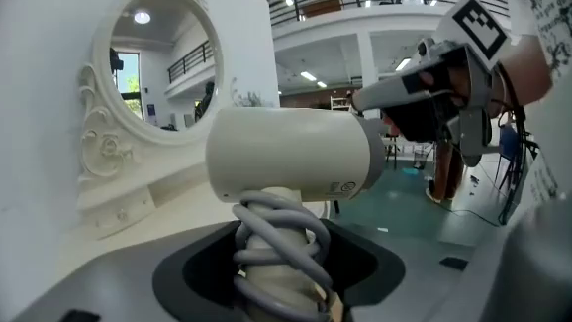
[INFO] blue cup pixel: no blue cup in view
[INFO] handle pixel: (282, 276)
